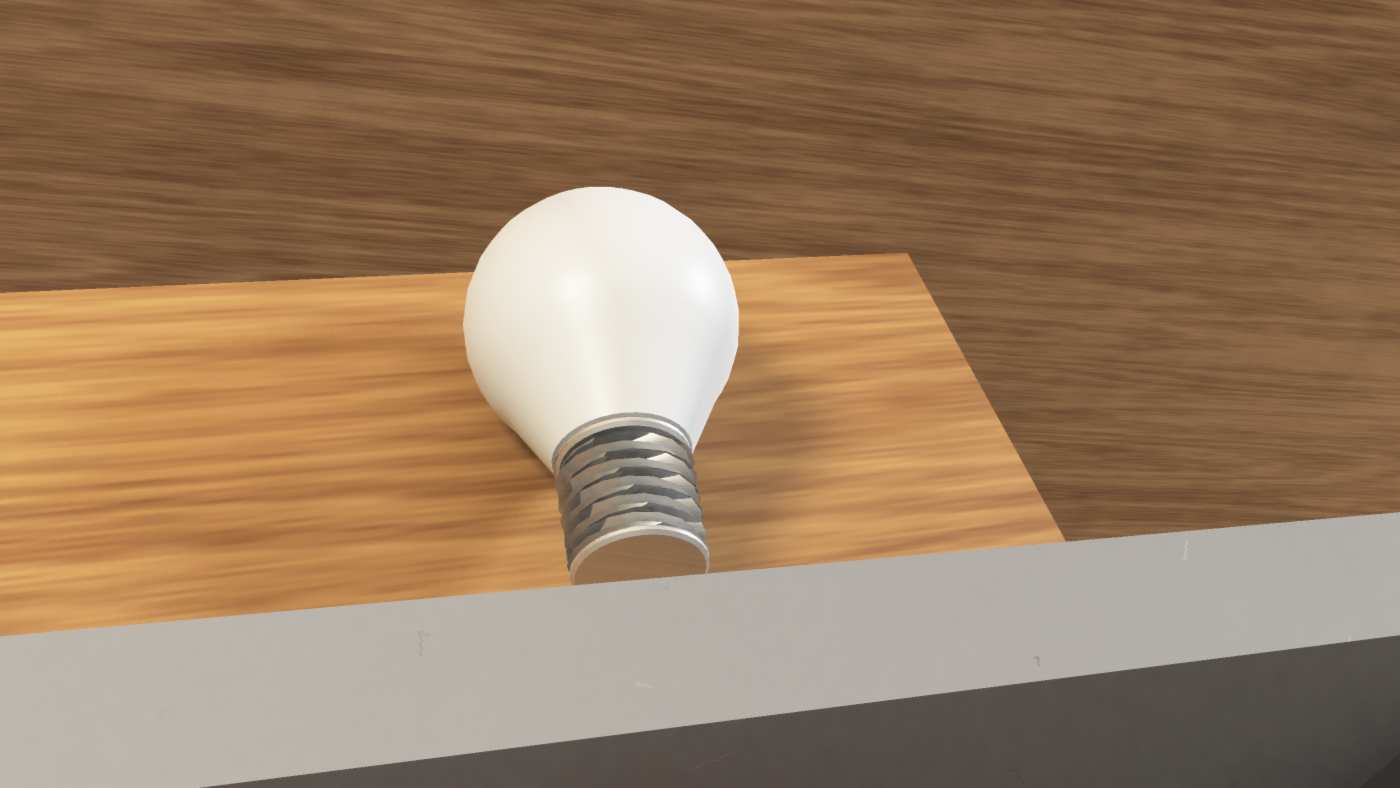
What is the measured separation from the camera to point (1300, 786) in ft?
0.88

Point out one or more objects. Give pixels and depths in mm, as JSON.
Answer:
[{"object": "bulb", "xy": [608, 369], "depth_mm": 287}]

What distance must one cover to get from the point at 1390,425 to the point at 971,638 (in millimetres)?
813

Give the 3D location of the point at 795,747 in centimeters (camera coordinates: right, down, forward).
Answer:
(0.8, 3.0, 20.8)

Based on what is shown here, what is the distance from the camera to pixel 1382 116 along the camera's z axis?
2.659 ft

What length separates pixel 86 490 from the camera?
279 millimetres

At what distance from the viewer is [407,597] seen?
0.29m

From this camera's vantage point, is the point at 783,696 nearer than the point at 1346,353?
Yes

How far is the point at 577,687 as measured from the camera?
19.4cm

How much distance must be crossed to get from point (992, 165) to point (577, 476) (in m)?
0.51

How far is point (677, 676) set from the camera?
0.20 metres

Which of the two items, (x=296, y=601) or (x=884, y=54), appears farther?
(x=884, y=54)

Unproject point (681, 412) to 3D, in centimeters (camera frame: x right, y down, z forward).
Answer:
(-0.2, 0.2, 29.0)

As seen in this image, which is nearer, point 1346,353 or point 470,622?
point 470,622

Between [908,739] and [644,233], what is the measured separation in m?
0.10

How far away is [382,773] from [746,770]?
3.8 centimetres

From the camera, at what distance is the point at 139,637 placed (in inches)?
7.08

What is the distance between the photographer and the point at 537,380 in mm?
290
